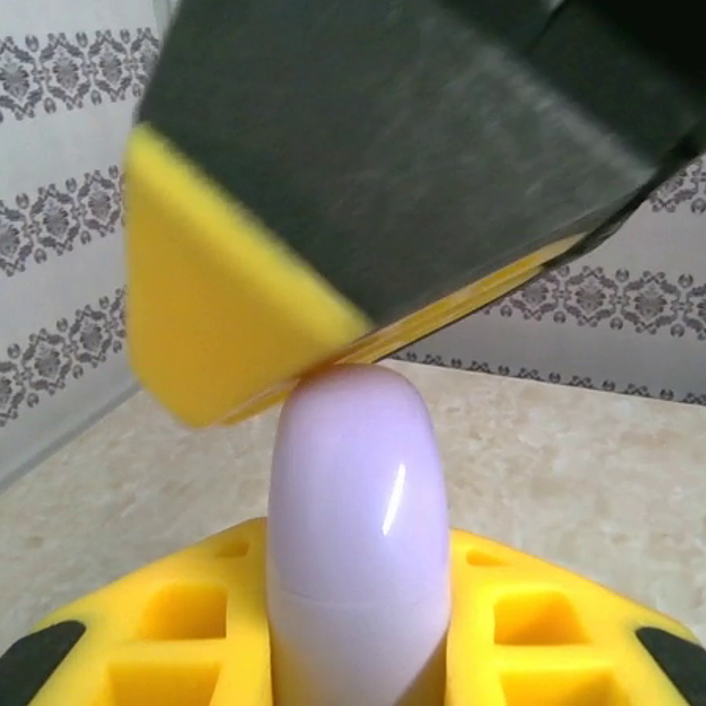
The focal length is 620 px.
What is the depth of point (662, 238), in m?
0.606
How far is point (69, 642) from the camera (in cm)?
6.1
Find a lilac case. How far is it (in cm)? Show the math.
Position in the image: (357, 549)
Edges: (268, 535), (448, 535)
Size in pixels = 448 - 268 = 180 px
Actual size ≈ 1.9 cm
Distance = focal length * actual size / size in pixels = 620 * 1.9 / 180 = 6.5 cm
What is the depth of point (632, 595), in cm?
40.9
